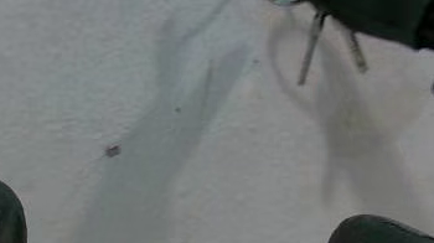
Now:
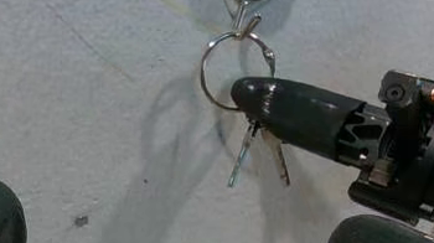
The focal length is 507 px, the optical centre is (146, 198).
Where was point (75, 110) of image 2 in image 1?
[106, 32]
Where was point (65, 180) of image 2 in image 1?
[96, 107]
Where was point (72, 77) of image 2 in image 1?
out of view
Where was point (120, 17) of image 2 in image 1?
out of view
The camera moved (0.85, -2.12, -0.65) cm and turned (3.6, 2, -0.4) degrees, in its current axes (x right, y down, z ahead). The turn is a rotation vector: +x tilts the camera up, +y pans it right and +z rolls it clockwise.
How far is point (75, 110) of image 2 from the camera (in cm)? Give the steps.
Match in image 1: (106, 32)
Lens distortion: small
With the camera's turn undone = (106, 32) rotated by (-3.6, -2, 0.4) degrees = (90, 66)
Shift in y = 66 - 110 = -44 px
Pixels from centre = 66 - 198 = -132 px
Depth = (focal length * move down - pixels from centre * move ahead) / shift = (507 * (-2.12) - (-132) * (-0.65)) / (-44) = (-1074.84 - 85.8) / (-44) = -1160.64 / (-44) = 26.4 cm
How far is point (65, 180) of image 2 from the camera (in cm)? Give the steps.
Match in image 1: (96, 107)
Lens distortion: small
With the camera's turn undone = (96, 107) rotated by (-3.6, -2, 0.4) degrees = (79, 139)
Shift in y = 139 - 180 = -41 px
Pixels from centre = 139 - 198 = -59 px
Depth = (focal length * move down - pixels from centre * move ahead) / shift = (507 * (-2.12) - (-59) * (-0.65)) / (-41) = (-1074.84 - 38.35) / (-41) = -1113.19 / (-41) = 27.2 cm
